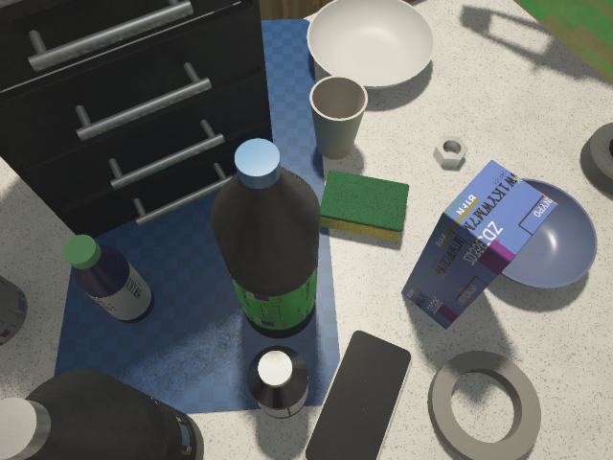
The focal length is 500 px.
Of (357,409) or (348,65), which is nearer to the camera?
(357,409)

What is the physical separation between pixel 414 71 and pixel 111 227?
48.5cm

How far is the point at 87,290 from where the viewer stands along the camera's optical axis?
49.5 cm

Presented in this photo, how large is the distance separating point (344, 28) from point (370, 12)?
0.161 feet

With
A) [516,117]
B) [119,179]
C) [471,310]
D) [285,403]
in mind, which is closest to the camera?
[285,403]

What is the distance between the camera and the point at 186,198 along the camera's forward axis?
0.613 m

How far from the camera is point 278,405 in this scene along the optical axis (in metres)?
0.462

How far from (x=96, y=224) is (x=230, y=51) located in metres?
0.279

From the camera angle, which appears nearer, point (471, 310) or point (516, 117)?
point (471, 310)

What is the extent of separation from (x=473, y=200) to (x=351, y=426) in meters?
0.279

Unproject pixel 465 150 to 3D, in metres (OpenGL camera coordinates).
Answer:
(0.220, 0.109, -0.685)

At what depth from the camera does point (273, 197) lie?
34.8cm

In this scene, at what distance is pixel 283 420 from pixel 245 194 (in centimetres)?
31.2

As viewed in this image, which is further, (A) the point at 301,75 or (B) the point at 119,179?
(A) the point at 301,75

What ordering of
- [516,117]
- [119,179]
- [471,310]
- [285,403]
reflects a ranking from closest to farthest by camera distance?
1. [285,403]
2. [119,179]
3. [471,310]
4. [516,117]

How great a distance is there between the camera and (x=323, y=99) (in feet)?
2.166

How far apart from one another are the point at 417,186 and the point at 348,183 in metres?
0.106

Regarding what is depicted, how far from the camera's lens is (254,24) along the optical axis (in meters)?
0.486

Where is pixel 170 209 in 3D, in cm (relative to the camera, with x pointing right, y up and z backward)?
(-16.6, 2.5, -60.9)

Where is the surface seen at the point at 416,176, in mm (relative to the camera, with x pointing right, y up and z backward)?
(152, 74, -691)

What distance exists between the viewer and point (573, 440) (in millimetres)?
542

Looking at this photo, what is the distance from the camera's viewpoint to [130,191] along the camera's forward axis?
598 millimetres

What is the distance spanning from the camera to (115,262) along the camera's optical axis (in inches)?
19.58
